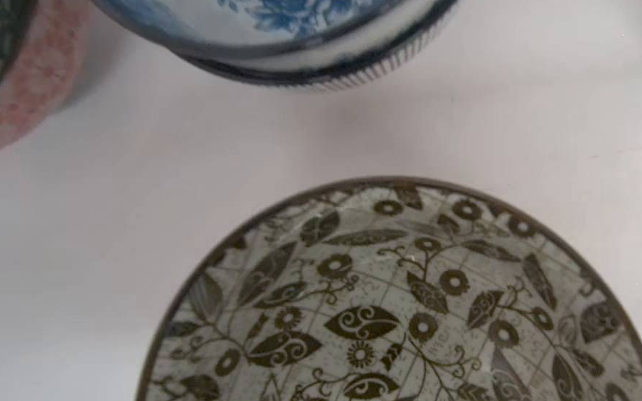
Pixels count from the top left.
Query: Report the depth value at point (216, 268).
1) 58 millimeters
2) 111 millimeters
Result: 2) 111 millimeters
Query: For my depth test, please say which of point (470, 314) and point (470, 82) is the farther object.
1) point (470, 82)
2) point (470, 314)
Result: 1) point (470, 82)
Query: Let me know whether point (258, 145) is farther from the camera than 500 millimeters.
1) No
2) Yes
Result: 1) No
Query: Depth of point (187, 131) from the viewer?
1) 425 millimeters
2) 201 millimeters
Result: 2) 201 millimeters
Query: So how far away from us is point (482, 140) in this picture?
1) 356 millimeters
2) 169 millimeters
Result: 2) 169 millimeters
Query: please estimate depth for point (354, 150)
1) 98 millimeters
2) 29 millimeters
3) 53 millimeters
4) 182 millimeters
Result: 4) 182 millimeters
